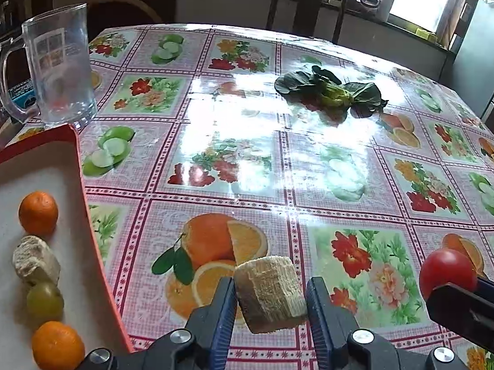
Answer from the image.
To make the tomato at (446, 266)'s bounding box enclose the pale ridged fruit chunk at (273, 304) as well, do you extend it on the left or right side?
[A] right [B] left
[B]
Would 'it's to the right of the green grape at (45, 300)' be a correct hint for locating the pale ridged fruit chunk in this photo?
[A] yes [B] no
[A]
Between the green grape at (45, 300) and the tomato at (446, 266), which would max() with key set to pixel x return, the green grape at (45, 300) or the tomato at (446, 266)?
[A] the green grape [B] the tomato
[B]
